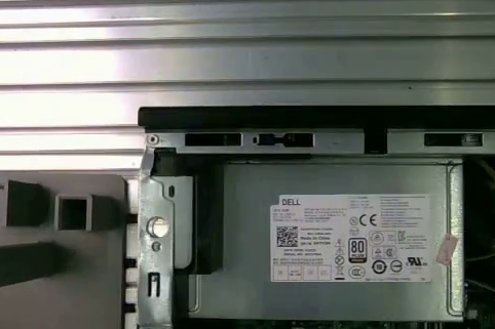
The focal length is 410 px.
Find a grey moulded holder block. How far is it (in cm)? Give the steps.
Position in the image: (78, 212)
Opposite edges: (54, 211), (120, 214)
Span in the image = √((120 - 54)² + (214 - 211)²) = 66 px
True span ≈ 5.5 cm
Distance from the camera = focal length · true span / span in the image = 410 · 5.5 / 66 = 34.2 cm
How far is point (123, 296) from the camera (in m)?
0.359
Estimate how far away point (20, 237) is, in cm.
36.1
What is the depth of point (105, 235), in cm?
35.9
